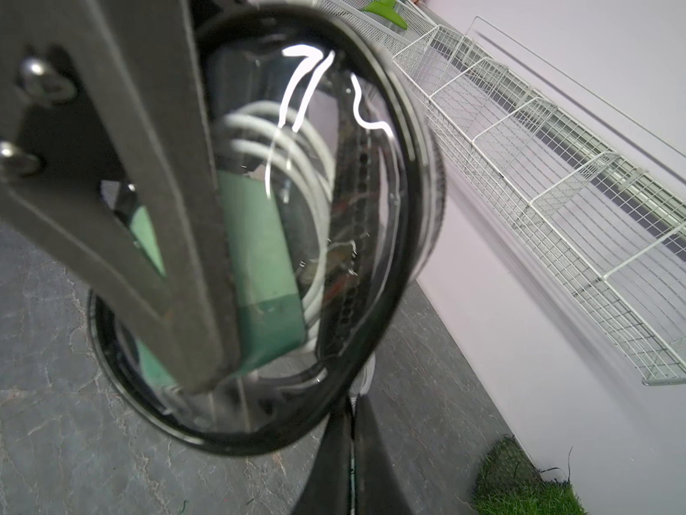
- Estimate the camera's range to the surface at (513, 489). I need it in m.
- ~0.442 metres
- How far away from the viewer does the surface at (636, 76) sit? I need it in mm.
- ~370 millimetres
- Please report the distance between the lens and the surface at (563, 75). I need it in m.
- ~0.434 metres
